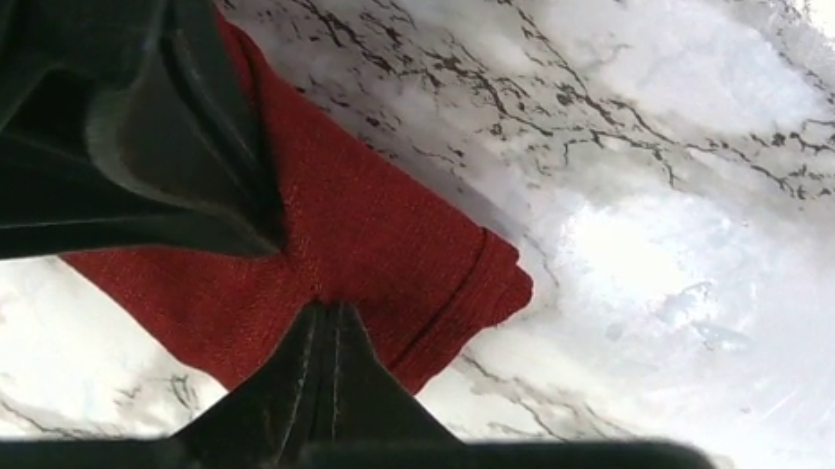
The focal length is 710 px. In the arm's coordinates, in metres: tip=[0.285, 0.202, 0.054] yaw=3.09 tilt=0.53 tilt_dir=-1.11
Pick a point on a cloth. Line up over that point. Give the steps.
Cloth: at (376, 241)
Spot straight below the gripper: (378, 240)
Offset right in the image ≈ 0.008 m
Offset up in the image ≈ 0.015 m
Image right, in the arm's axes = (cos(yaw), sin(yaw)) = (cos(3.09), sin(3.09)) = (-0.999, 0.052)
Image up, in the arm's axes = (-sin(yaw), cos(yaw)) = (-0.052, -0.999)
Move = offset right * image right + offset up * image up = 0.008 * (-0.999, 0.052) + 0.015 * (-0.052, -0.999) = (-0.009, -0.015) m
Goal = tip + move = (0.285, 0.202) + (-0.009, -0.015) = (0.276, 0.187) m
Length of the move = sqrt((-0.009)^2 + (-0.015)^2) = 0.017 m
Already lined up (within 0.02 m)? 0.017 < 0.02, so yes
